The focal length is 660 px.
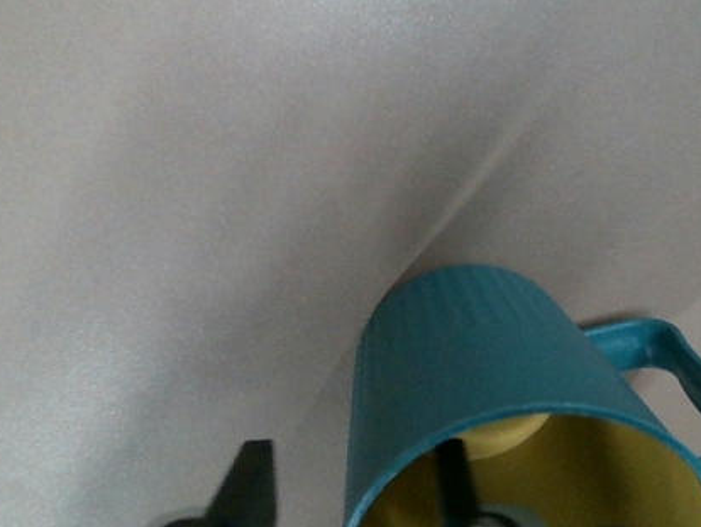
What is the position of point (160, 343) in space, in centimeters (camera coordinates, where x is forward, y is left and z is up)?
(22.7, 6.4, -2.6)

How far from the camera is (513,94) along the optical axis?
0.198m

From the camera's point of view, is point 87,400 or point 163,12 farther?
point 87,400

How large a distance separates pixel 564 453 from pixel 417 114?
0.400ft

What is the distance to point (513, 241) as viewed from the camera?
21.4cm

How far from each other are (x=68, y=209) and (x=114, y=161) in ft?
0.072

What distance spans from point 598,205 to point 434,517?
0.360 ft

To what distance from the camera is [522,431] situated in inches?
9.23

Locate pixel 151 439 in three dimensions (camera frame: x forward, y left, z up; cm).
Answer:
(23.8, 6.9, -6.2)

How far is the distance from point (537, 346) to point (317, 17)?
114mm

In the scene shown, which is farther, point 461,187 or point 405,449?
point 461,187

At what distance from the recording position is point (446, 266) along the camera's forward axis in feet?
0.716

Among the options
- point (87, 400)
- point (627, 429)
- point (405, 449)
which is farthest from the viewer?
point (87, 400)

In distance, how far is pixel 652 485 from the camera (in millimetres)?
168

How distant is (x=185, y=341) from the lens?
0.226 m

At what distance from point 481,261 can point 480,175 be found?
0.097 ft

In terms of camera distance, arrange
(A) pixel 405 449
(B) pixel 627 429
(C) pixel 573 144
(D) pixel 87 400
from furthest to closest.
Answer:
(D) pixel 87 400 → (C) pixel 573 144 → (B) pixel 627 429 → (A) pixel 405 449

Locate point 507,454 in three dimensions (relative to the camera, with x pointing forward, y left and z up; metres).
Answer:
(0.235, -0.056, -0.069)

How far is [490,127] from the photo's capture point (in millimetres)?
202

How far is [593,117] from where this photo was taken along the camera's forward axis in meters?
0.200

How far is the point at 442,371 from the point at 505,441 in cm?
9.6

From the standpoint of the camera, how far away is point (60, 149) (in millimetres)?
206

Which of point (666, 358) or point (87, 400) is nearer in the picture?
point (666, 358)
